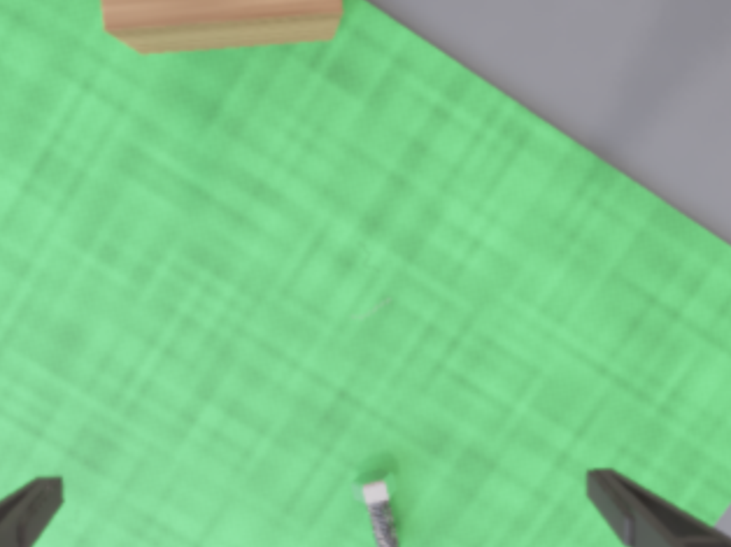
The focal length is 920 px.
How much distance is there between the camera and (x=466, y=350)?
0.228 meters

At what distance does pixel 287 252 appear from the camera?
22.1 cm

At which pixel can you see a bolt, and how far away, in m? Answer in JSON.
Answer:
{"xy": [380, 513], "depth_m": 0.224}

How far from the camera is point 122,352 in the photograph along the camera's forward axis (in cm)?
22.1

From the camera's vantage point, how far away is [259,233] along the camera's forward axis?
0.220 meters

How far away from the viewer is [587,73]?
0.224 m

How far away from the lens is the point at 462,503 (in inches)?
9.19

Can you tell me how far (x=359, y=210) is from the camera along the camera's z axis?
0.221 meters
